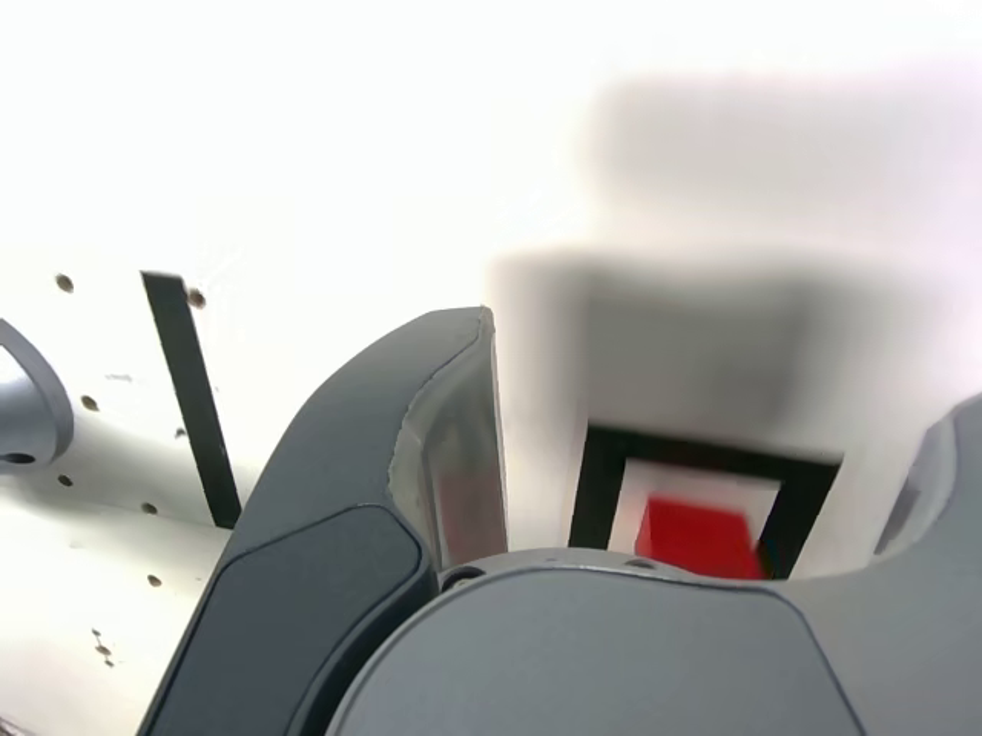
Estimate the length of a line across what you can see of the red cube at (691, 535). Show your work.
Real size ≈ 4.4 cm
Endpoints: (642, 523), (755, 552)
Size in pixels = √((755 - 642)² + (552 - 523)²) = 117 px
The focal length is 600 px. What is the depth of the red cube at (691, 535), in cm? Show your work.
Depth = focal length × real size / size in pixels = 600 × 4.4 / 117 = 22.6 cm
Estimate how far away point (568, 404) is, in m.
0.24
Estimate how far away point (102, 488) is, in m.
0.33
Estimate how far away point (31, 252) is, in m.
0.25
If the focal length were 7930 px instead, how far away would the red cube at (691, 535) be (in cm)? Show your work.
Depth = focal length × real size / size in pixels = 7930 × 4.4 / 117 = 298.2 cm
